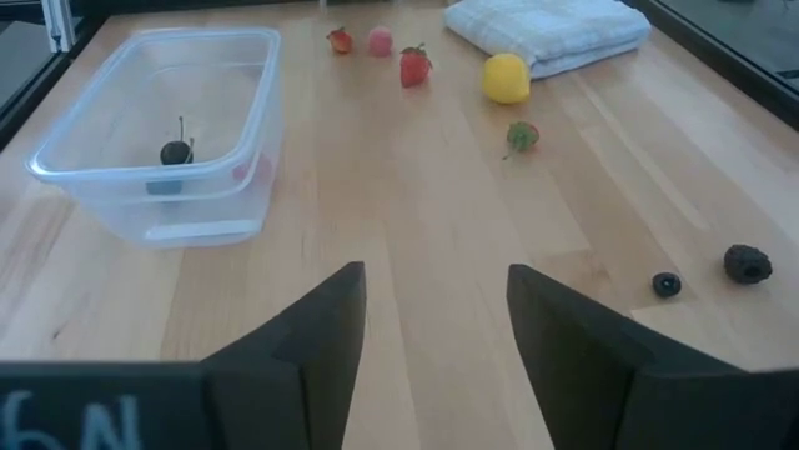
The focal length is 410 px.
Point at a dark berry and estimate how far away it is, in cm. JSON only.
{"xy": [747, 261], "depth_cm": 23.9}
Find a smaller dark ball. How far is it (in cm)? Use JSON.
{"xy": [667, 284], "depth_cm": 24.3}
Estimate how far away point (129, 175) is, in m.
0.216
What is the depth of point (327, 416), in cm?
7.6
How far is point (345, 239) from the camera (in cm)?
27.1
